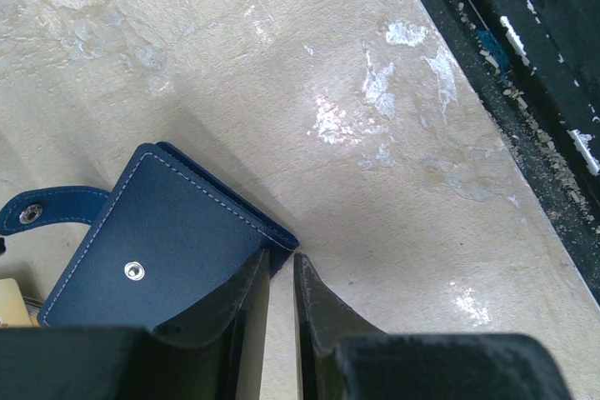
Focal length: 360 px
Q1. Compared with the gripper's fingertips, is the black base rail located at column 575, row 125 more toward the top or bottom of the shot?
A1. The black base rail located at column 575, row 125 is nearer the top of the shot than the gripper's fingertips.

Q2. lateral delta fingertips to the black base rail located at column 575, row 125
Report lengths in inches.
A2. Around 4.0 inches to the right.

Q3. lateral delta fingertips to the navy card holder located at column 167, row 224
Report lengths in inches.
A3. Around 1.8 inches to the left.

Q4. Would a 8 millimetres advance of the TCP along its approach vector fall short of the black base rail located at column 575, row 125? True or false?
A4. true

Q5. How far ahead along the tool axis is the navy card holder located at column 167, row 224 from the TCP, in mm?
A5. 10 millimetres or so.

